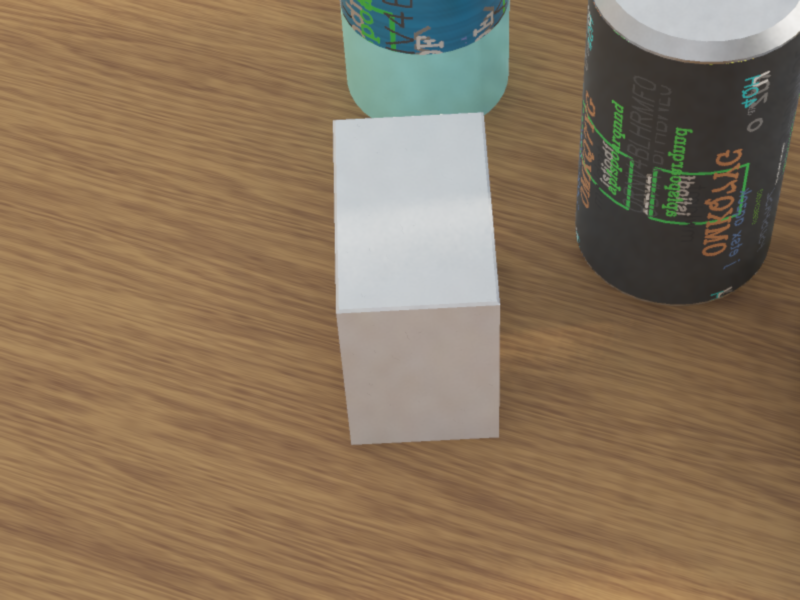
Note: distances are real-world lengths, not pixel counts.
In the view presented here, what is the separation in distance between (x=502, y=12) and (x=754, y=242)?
0.12 meters

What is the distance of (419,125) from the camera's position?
55.7 cm

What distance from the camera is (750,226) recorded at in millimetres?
572

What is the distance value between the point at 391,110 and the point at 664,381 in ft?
0.47

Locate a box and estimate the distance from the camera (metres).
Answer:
(416, 278), 0.521 metres

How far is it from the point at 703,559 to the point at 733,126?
0.426 feet

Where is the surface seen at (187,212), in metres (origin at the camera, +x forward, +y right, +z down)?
(0.633, -0.075, -0.031)

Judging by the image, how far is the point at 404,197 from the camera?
1.769ft

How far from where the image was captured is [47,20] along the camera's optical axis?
2.277ft

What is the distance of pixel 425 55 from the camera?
2.032 ft

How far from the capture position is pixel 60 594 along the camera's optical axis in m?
0.54

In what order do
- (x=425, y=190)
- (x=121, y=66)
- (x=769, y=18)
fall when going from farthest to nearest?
(x=121, y=66), (x=425, y=190), (x=769, y=18)

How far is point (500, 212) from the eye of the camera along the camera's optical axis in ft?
2.06

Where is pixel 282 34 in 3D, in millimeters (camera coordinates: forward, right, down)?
(684, -45, -101)

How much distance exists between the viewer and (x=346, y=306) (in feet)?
1.69

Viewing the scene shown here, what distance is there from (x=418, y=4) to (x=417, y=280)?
122 mm

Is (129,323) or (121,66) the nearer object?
(129,323)

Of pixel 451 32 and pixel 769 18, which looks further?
pixel 451 32
